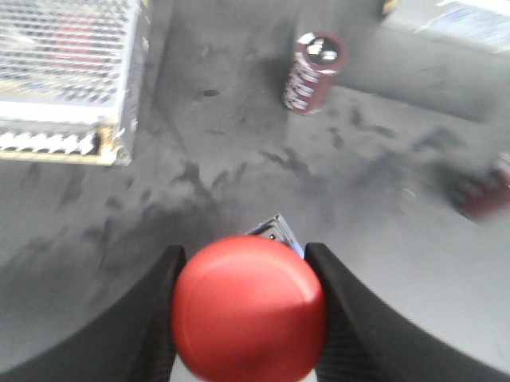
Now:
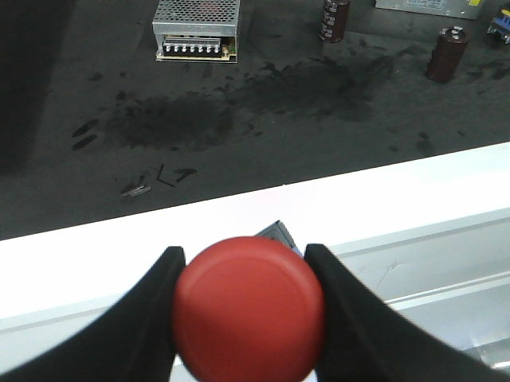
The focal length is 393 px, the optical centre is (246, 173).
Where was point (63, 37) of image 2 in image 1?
out of view
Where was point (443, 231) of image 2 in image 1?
out of view
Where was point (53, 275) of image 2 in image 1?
out of view
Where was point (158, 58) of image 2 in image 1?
out of view
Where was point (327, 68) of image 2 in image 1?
[292, 180]
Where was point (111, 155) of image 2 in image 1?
out of view
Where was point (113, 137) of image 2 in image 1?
out of view
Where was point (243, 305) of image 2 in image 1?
moved
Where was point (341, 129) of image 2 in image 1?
hidden
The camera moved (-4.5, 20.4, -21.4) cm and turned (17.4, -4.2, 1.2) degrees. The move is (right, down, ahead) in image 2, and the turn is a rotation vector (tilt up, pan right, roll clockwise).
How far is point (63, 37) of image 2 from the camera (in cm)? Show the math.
Match in image 1: out of view, so can't triangulate
Estimated depth ≈ 50.6 cm
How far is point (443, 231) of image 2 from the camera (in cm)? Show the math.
Match in image 1: out of view, so can't triangulate
Estimated depth ≈ 33.0 cm
